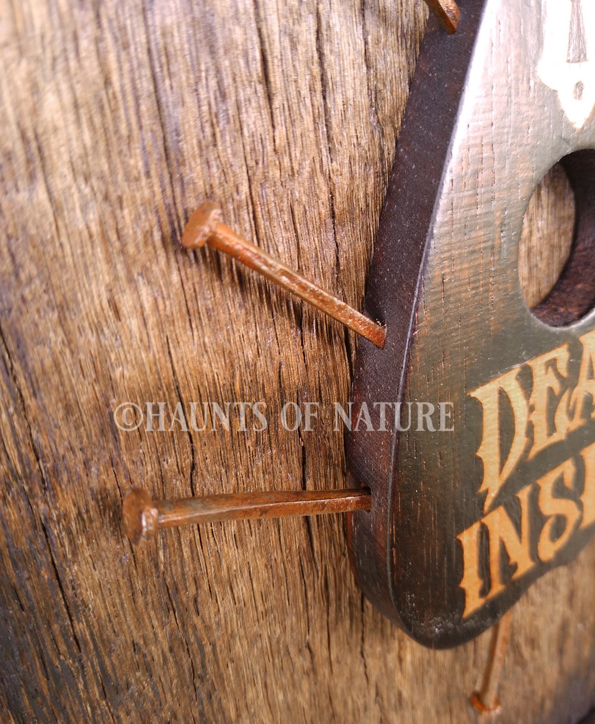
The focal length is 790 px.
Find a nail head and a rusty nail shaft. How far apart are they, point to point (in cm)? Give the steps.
Nail head: pixel (202, 225), depth: about 9.7 cm
Rusty nail shaft: pixel (232, 507), depth: about 10.3 cm
Difference in the image plane: about 3.6 cm
Depth difference = 10.3 - 9.7 = 0.6 cm
Distance = sqrt(difference in the image plane^2 + depth difference^2) = sqrt(3.6^2 + 0.6^2) = 3.6 cm
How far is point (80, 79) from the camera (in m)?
0.095
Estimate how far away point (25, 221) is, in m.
0.096
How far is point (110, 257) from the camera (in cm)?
10.2
